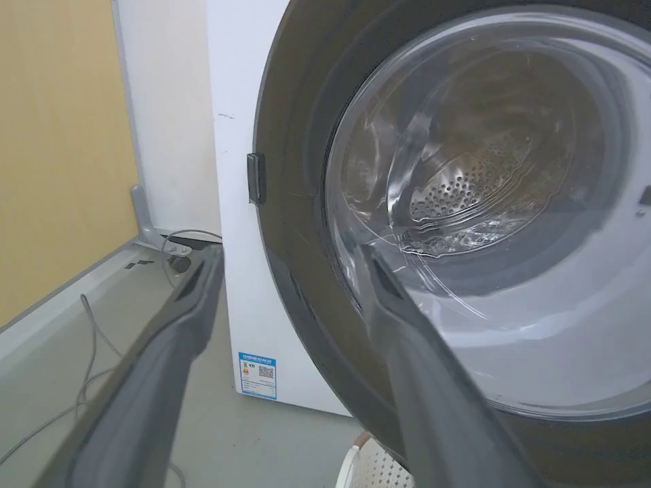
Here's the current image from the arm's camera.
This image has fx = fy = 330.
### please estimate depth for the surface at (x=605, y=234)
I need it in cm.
40.5 centimeters

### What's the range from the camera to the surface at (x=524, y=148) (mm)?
398 millimeters

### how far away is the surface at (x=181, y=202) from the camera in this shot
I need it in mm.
1072 millimeters

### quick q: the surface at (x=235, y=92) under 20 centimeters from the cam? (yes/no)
No

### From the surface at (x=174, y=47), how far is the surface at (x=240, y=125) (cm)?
67.0 centimeters

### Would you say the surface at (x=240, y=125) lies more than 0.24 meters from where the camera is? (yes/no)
Yes

